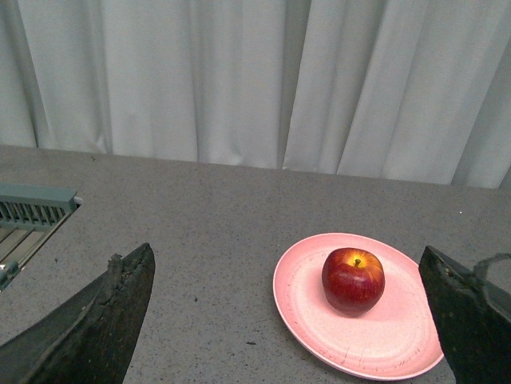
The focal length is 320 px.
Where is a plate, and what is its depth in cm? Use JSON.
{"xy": [391, 343], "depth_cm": 38.0}
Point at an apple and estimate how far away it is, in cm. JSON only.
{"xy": [352, 274], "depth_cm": 38.2}
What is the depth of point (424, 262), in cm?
9.8
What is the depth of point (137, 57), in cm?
64.2
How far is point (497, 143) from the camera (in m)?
0.687
